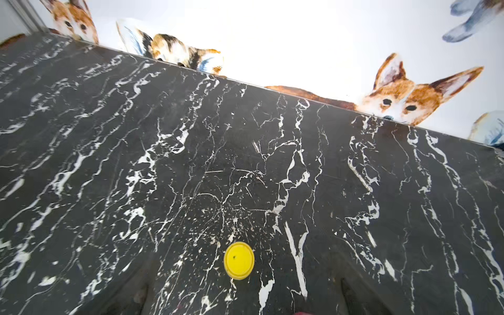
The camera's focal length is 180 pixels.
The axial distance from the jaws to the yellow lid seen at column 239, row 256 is 6.3 centimeters.
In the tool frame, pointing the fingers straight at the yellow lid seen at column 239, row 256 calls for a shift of 0.7 centimeters to the left and 8.3 centimeters down.
